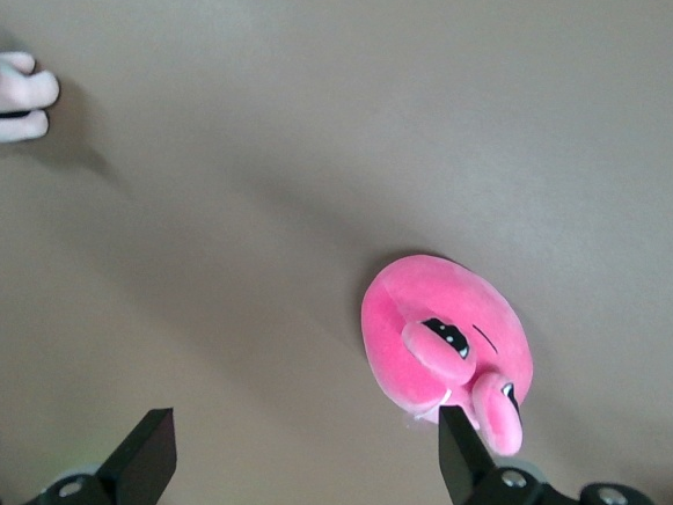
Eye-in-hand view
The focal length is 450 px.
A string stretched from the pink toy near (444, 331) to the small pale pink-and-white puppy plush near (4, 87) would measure 23.1 inches.
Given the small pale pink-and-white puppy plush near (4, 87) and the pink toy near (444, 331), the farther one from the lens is the small pale pink-and-white puppy plush.
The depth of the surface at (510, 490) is 3.9 inches.
